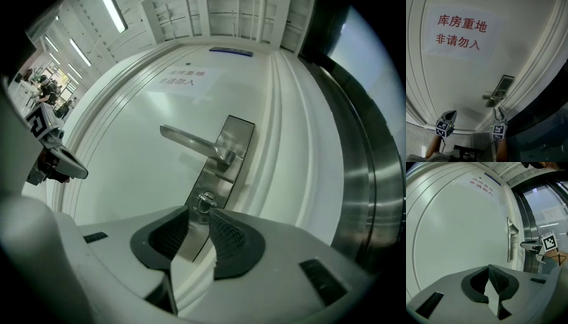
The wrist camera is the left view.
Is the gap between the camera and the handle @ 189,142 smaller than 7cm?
no
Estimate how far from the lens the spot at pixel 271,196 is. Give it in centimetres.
It's about 13cm away.
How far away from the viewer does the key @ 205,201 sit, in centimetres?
Looks like 16cm.
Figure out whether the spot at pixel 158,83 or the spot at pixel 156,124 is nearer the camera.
The spot at pixel 156,124 is the nearer one.
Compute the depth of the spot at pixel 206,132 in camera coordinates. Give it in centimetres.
Depth: 22cm.
